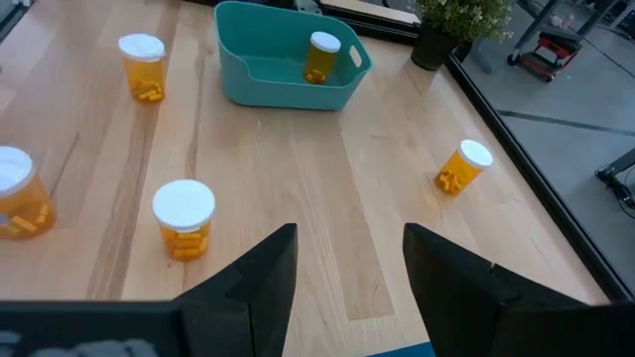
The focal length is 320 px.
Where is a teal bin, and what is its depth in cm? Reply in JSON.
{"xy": [265, 33], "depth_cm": 47.6}
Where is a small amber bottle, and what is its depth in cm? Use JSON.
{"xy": [324, 45], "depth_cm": 45.4}
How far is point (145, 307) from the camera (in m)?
0.035
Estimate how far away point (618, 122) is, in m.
2.903
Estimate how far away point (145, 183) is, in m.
0.318
